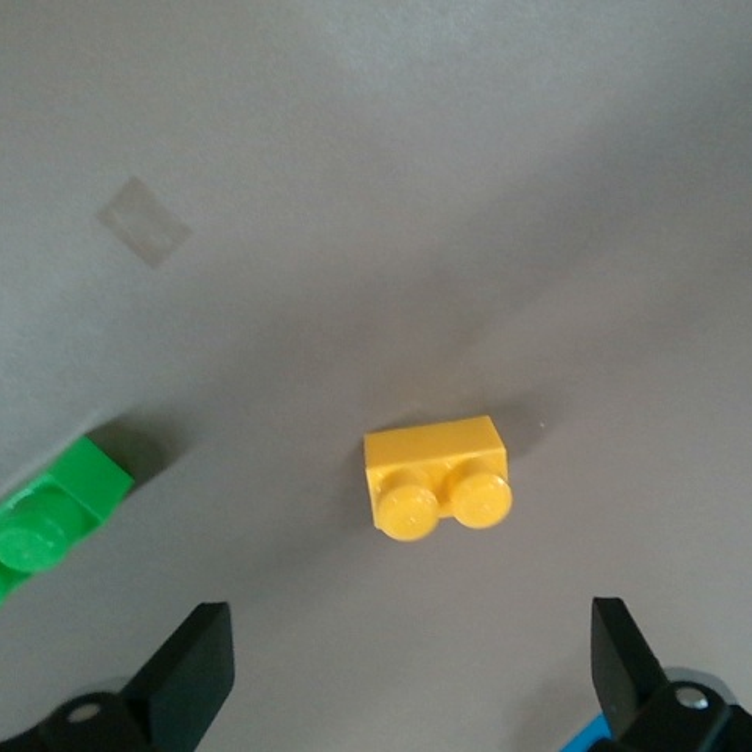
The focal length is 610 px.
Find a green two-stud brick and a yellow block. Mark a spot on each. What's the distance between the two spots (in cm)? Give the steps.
Green two-stud brick: at (35, 525), depth ≈ 22.5 cm
Yellow block: at (436, 470), depth ≈ 26.8 cm
Gap in the image plane ≈ 14.9 cm
Depth gap = 26.8 - 22.5 = 4.3 cm
Total distance = √(gap in the image plane² + depth gap²) = √(14.9² + 4.3²) = 15.5 cm
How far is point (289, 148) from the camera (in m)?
0.24
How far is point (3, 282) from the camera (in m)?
0.24
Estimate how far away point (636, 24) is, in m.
0.25
